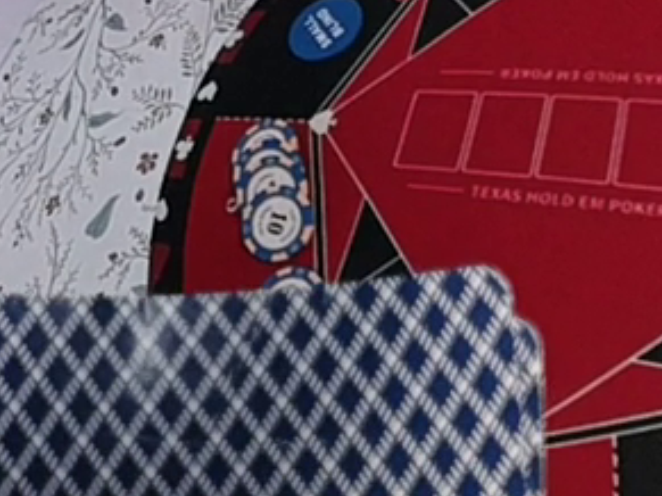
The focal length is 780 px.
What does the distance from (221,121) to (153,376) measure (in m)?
0.405

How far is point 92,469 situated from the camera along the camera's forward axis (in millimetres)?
62

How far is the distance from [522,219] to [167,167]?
224mm

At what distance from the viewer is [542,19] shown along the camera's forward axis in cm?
38.5

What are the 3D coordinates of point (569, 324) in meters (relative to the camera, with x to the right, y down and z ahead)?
(0.100, 0.031, 0.315)

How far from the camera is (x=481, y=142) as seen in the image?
0.372 metres

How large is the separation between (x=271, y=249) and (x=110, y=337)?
328 millimetres

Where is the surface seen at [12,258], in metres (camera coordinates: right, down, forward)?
(-0.216, 0.007, 0.498)

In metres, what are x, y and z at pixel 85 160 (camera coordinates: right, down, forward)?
(-0.166, -0.060, 0.505)

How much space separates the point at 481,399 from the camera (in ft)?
0.222

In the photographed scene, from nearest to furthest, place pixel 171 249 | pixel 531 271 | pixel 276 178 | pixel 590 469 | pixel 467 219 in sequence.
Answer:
pixel 590 469 < pixel 531 271 < pixel 467 219 < pixel 276 178 < pixel 171 249

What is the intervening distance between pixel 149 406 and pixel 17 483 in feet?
0.044

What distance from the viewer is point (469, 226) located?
35.5 centimetres

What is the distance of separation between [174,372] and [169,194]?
15.65 inches

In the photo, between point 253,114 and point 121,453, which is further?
point 253,114

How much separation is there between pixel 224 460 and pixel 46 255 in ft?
1.489

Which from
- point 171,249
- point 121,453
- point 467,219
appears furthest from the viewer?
point 171,249

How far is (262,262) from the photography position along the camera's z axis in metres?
0.398

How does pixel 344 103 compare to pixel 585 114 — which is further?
pixel 344 103

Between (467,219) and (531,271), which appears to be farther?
(467,219)

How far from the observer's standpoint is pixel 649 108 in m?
0.337

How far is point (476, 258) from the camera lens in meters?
0.347

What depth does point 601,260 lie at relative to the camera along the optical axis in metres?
0.320
